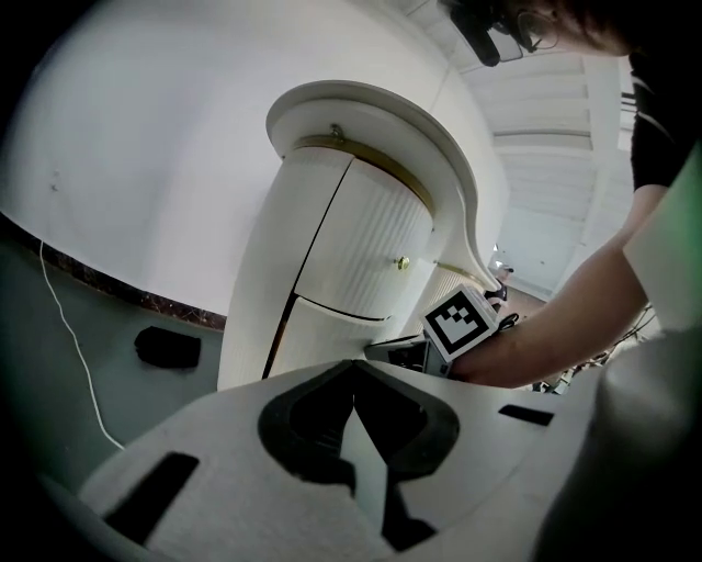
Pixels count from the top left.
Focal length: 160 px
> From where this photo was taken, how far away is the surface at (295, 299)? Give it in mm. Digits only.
252
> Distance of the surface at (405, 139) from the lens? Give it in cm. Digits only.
17.5
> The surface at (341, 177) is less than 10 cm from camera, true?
No.
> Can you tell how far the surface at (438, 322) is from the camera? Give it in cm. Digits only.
16.7
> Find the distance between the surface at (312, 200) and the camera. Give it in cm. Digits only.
23.2
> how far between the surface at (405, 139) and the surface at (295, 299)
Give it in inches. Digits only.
11.0
